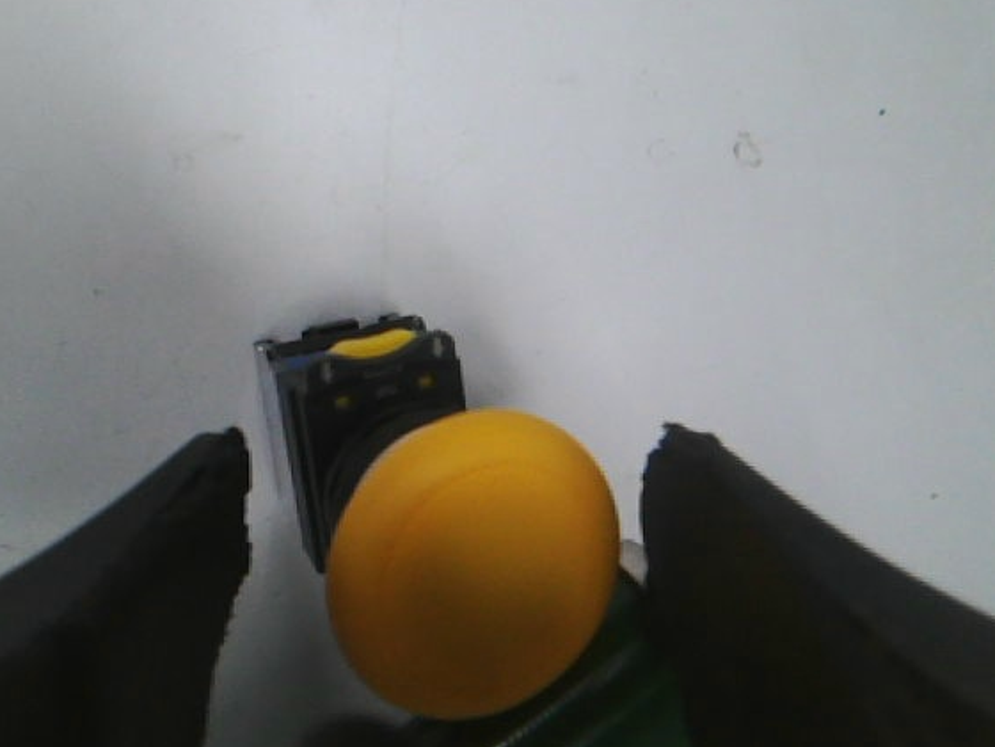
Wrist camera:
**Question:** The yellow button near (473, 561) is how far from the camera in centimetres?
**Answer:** 10.6

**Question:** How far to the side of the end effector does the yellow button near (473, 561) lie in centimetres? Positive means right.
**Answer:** +0.3

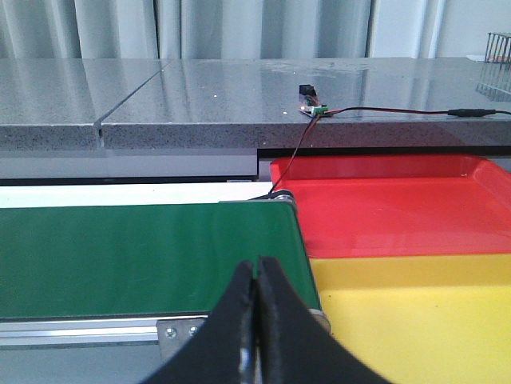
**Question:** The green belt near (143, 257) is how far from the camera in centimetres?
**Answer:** 31.1

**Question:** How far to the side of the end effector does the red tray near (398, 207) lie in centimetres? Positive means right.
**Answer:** +18.8

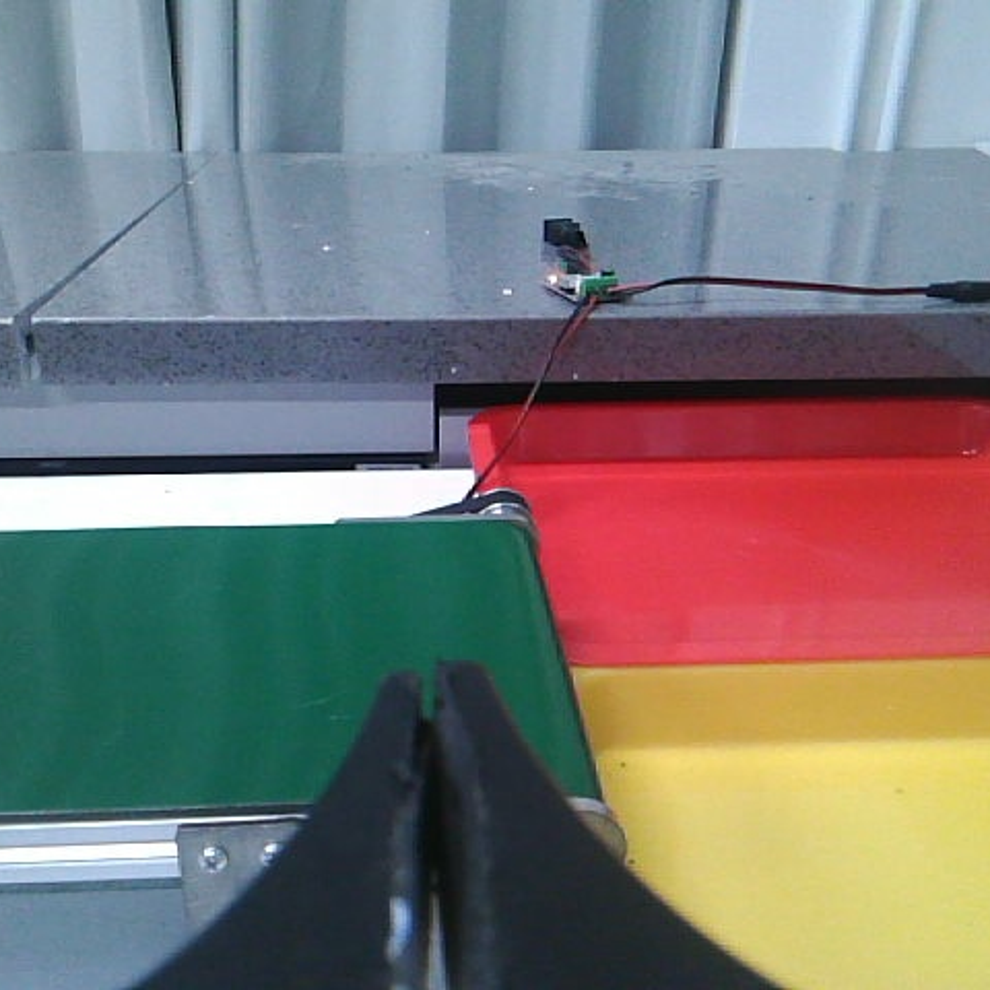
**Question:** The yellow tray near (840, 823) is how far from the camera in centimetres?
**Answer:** 33.6

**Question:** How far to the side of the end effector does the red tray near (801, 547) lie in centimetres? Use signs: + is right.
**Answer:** +18.6

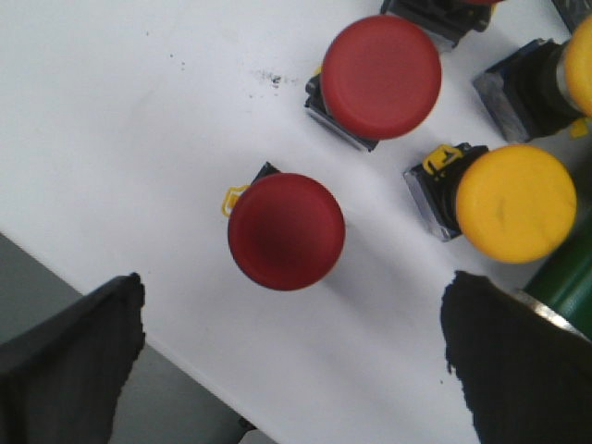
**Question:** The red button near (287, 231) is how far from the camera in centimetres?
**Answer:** 14.7

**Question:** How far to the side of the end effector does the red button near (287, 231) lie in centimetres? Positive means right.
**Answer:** -0.2

